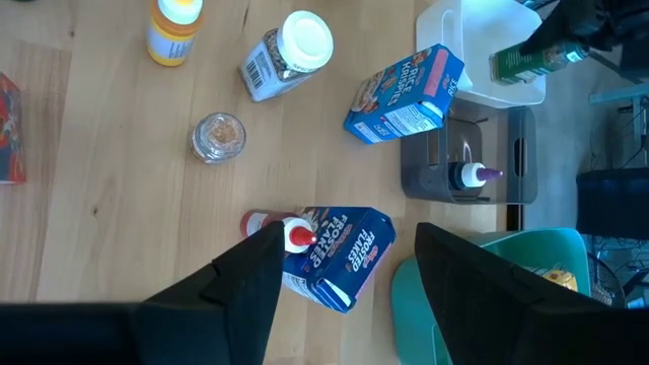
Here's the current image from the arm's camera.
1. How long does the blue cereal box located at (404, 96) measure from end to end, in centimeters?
13.5 cm.
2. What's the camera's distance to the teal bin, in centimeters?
47.8 cm.
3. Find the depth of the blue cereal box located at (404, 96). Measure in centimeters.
32.0 cm.
